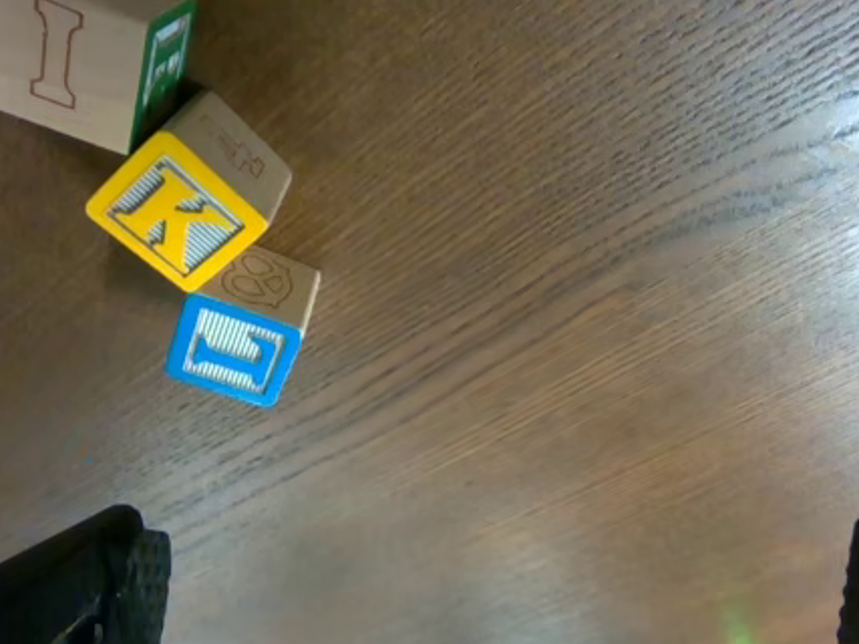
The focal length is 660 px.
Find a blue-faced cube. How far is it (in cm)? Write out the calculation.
Pixel: (244, 320)
Opposite edges: (221, 391), (267, 252)
Apparent span = √((267 - 221)² + (391 - 252)²) = 146 px
Actual span ≈ 4.0 cm
Depth = focal length × actual span / apparent span = 660 × 4.0 / 146 = 18.1 cm
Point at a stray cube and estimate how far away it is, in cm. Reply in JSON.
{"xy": [79, 21], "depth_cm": 12.2}
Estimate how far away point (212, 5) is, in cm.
15.0
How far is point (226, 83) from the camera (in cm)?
16.0
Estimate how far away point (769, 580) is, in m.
0.300
